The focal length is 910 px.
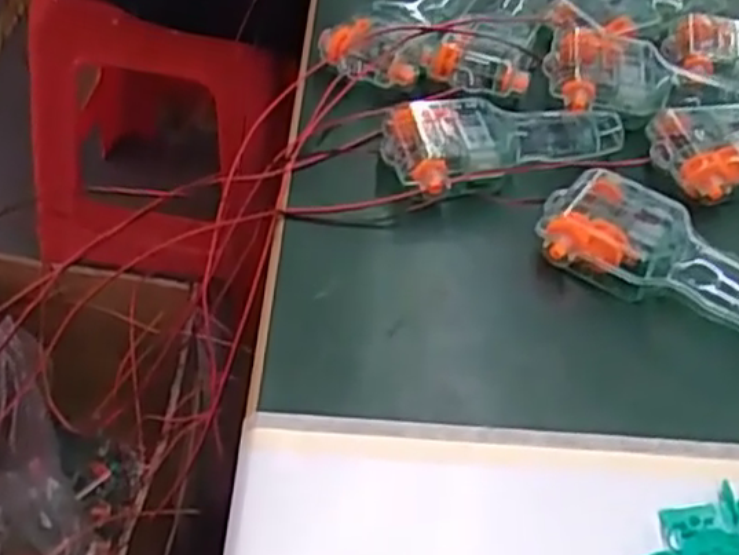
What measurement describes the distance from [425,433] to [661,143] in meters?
0.210

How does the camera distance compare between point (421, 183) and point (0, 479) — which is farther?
point (0, 479)

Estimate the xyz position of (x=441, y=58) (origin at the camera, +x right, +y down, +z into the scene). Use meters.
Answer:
(0.041, -0.125, 0.514)

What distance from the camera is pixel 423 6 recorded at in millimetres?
556

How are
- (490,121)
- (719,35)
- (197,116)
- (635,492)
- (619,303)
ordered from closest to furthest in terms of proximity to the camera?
1. (635,492)
2. (619,303)
3. (490,121)
4. (719,35)
5. (197,116)

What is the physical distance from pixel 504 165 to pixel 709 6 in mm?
232

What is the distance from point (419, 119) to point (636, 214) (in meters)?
0.117

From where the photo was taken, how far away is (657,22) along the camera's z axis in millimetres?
559

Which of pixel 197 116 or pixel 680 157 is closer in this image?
pixel 680 157

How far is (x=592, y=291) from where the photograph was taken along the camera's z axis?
1.413ft

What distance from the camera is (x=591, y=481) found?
1.188ft

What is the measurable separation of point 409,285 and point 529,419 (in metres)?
0.085

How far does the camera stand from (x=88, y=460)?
38.93 inches

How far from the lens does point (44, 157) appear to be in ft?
3.666

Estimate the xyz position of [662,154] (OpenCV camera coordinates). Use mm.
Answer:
(151, -63, 471)

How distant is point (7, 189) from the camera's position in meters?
1.627

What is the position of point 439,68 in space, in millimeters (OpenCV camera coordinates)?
(40, -120, 517)

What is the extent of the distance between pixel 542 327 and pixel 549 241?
4.1 centimetres

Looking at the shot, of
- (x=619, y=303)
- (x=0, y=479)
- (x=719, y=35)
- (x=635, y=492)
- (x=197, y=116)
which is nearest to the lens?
(x=635, y=492)

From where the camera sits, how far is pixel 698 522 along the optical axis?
1.130 ft

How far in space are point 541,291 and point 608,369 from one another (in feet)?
0.167

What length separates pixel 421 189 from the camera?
1.474 ft

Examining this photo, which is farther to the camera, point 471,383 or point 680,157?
point 680,157
